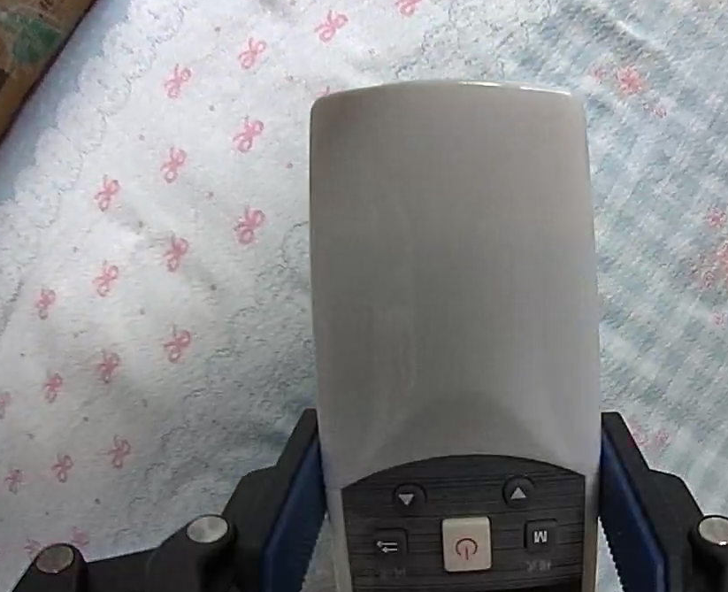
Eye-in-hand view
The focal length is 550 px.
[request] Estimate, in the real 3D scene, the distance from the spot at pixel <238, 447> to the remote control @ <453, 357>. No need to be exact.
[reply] About 186 mm, straight-line.
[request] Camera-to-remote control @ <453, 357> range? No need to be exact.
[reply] Its depth is about 100 mm.
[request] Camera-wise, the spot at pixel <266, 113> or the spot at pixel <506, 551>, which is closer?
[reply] I'd say the spot at pixel <506, 551>.
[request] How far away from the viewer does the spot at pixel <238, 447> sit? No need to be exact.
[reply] I'd estimate 256 mm.
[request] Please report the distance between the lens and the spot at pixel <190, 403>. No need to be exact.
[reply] 258 mm from the camera.
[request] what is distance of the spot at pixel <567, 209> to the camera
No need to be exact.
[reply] Roughly 99 mm from the viewpoint.
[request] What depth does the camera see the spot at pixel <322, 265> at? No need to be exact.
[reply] Somewhere near 108 mm.
